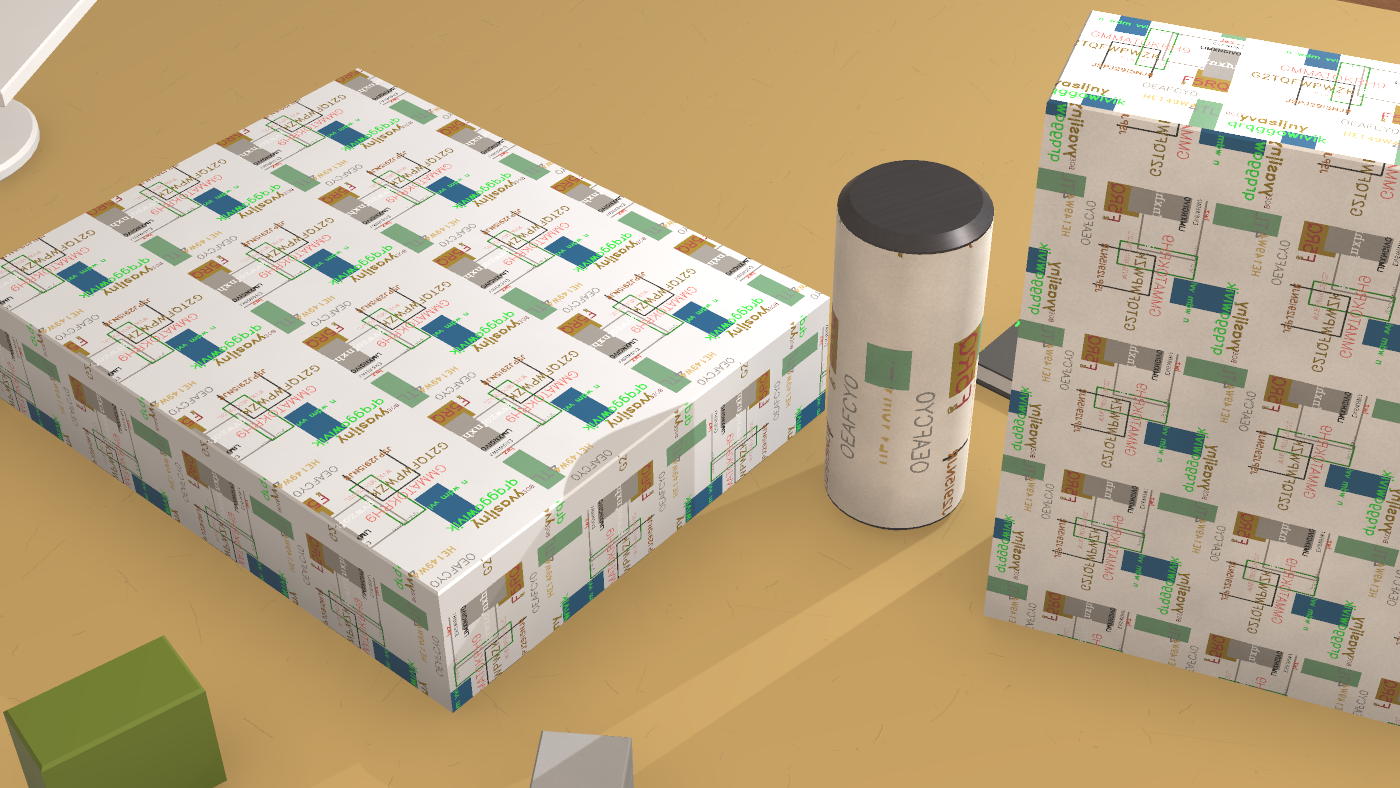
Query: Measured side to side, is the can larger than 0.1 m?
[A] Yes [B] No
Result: [B] No
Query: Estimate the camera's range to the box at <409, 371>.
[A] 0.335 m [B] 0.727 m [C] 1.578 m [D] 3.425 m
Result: [B] 0.727 m
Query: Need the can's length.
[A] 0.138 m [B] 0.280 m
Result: [A] 0.138 m
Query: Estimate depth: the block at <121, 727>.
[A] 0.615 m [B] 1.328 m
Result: [A] 0.615 m
